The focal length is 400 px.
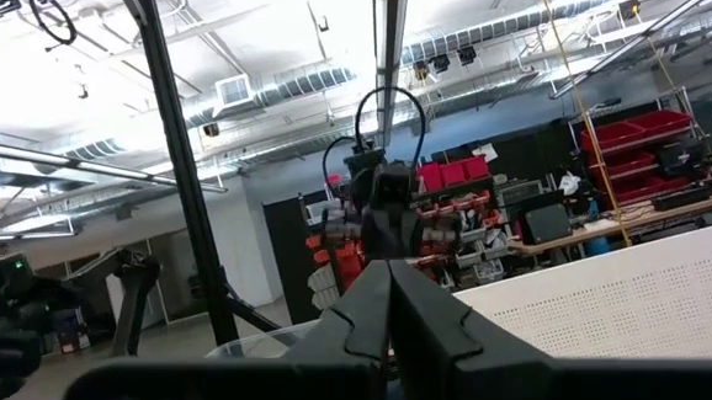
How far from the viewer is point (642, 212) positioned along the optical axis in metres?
2.32

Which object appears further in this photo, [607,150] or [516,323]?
[607,150]

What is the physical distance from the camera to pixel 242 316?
77.2 centimetres

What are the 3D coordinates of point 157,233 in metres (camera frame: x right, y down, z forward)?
(-2.537, 0.424, 4.983)

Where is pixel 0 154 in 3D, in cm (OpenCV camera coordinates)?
(-279.8, -35.9, 303.8)

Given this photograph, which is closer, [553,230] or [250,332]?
[250,332]

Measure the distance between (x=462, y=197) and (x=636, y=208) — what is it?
1.05m

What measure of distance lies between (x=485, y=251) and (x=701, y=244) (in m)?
1.99

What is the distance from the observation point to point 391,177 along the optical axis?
1.749 feet

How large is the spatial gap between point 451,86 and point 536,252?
2.97 meters

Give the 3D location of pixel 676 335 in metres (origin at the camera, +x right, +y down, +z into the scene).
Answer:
(0.284, 0.120, 0.354)

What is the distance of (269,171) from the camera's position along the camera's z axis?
201.05 inches

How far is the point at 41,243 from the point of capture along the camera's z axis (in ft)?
16.14

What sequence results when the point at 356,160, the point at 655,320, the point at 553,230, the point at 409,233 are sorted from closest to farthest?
the point at 655,320 < the point at 409,233 < the point at 356,160 < the point at 553,230

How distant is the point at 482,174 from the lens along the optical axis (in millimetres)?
2413

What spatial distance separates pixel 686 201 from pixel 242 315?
2.60 meters

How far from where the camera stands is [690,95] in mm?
4790

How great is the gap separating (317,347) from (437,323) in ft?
0.07

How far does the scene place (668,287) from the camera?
358mm

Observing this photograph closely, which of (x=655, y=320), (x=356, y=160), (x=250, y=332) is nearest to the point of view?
(x=655, y=320)

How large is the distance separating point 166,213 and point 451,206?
3.97 m

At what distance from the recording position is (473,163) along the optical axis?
2.44 metres

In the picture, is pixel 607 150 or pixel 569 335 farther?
pixel 607 150
